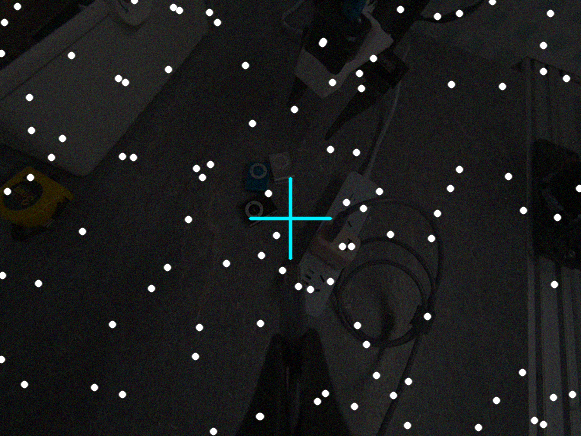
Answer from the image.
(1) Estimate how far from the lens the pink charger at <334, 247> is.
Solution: around 23.0 centimeters
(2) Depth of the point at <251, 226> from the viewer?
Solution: around 30.1 centimeters
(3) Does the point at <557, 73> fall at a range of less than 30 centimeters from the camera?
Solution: nope
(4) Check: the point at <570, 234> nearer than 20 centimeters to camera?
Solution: nope
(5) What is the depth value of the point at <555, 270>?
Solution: around 32.8 centimeters
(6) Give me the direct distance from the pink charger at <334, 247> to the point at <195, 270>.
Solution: around 16.2 centimeters
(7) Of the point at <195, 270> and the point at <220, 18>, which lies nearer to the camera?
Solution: the point at <195, 270>
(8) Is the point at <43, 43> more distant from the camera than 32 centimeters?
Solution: nope
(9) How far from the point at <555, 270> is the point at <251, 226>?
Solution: around 41.2 centimeters
